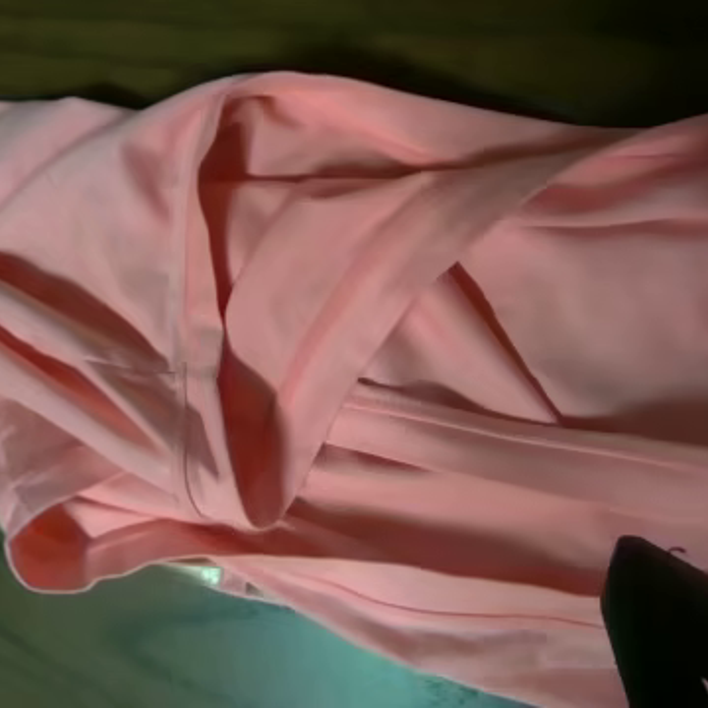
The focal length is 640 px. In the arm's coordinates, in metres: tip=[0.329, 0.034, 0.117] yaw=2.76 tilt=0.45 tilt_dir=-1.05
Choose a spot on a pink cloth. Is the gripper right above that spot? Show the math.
Pink cloth: pixel (362, 341)
Spot straight below the gripper: (419, 411)
Gap right in the image ≈ -0.019 m
Gap up in the image ≈ 0.020 m
Image right, in the arm's axes = (cos(yaw), sin(yaw)) = (cos(2.76), sin(2.76)) = (-0.928, 0.372)
Image up, in the arm's axes = (-sin(yaw), cos(yaw)) = (-0.372, -0.928)
Move = gap right * image right + gap up * image up = -0.019 * (-0.928, 0.372) + 0.020 * (-0.372, -0.928) = (0.010, -0.026) m
New position = tip + move = (0.329, 0.034) + (0.010, -0.026) = (0.339, 0.008) m
Length of the move = sqrt(0.010^2 + (-0.026)^2) = 0.028 m
Lined up (within 0.02 m)? 0.028 >= 0.02, so no
